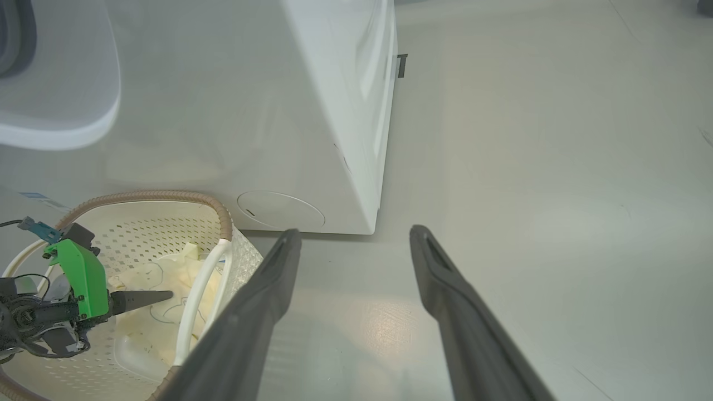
What is the depth value of the spot at <301, 156>? No need to be exact.
=> 24 cm or so.
Need the farther of the big white boxy washing machine near <312, 111> and the spot at <290, 324> from the camera.
=> I think the spot at <290, 324>.
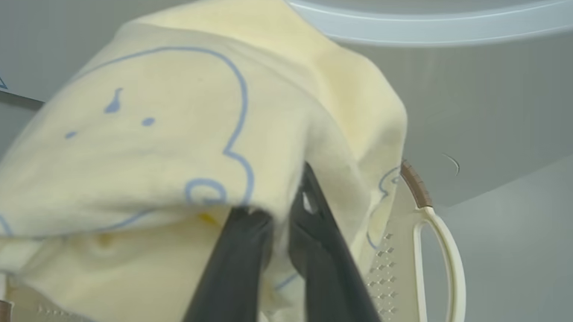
What is the depth value of the spot at <496, 265>? No need to be exact.
=> 50 cm or so.
Need the farther of the spot at <536, 68> and the spot at <289, 26> from the camera.
=> I think the spot at <536, 68>.
